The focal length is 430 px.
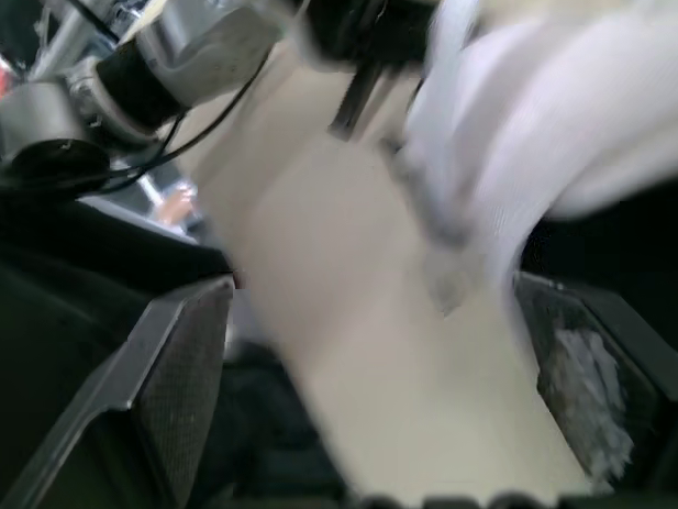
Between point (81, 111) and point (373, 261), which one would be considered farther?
point (81, 111)

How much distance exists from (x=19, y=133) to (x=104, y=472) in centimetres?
30.7

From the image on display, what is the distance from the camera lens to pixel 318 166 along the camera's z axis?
25.8 cm

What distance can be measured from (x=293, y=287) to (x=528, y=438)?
0.137m

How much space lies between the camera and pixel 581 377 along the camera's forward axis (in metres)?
0.074

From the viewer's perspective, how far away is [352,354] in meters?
0.201

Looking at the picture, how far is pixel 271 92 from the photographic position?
0.318 metres

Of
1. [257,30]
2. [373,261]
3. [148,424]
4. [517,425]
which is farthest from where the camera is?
[257,30]

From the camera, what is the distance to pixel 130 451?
0.061 m

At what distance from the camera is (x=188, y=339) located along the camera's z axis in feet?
0.252

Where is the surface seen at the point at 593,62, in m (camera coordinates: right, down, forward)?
(0.074, -0.056, 0.123)

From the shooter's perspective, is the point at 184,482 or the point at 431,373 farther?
the point at 431,373

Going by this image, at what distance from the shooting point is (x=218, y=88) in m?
0.309

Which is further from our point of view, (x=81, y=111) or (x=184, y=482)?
(x=81, y=111)

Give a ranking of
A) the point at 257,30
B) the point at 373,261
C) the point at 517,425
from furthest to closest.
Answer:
the point at 257,30 > the point at 373,261 > the point at 517,425

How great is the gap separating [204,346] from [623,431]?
7.4cm

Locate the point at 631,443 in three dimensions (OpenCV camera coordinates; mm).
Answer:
(45, 29, 64)

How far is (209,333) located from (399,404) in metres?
0.115

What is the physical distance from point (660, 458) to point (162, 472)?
74 millimetres

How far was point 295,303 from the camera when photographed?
0.233 m

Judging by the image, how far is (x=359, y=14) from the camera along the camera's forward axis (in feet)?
0.660

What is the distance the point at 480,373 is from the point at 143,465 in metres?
0.130

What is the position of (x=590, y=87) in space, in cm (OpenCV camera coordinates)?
(7.3, -4.8, 12.3)
